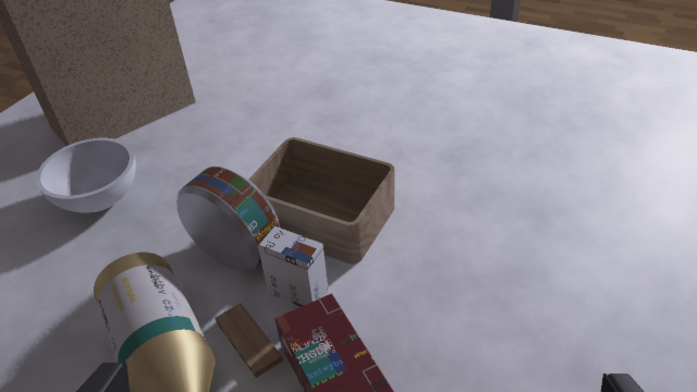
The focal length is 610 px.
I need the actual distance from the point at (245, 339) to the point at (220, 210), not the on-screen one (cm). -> roughly 9.6 cm
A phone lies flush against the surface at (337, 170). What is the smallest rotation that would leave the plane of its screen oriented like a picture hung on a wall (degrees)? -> roughly 0°
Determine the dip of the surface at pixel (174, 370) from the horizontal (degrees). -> roughly 31°
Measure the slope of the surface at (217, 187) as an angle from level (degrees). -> roughly 7°
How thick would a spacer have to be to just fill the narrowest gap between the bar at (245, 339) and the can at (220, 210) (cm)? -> roughly 2.8 cm
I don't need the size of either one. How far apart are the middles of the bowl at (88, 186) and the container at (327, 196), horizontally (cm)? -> roughly 21.8 cm
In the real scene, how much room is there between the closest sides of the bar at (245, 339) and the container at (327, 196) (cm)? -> roughly 7.5 cm
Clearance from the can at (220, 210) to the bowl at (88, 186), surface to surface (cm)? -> roughly 7.7 cm
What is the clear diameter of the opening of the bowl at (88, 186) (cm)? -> roughly 7.8 cm
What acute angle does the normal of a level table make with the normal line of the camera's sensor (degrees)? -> roughly 48°
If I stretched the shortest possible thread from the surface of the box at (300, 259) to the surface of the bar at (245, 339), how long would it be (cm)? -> roughly 2.3 cm
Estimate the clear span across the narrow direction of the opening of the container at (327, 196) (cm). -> roughly 7.6 cm
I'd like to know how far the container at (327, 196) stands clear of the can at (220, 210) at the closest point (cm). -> roughly 1.3 cm
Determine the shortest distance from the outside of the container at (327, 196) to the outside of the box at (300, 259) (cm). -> roughly 3.2 cm
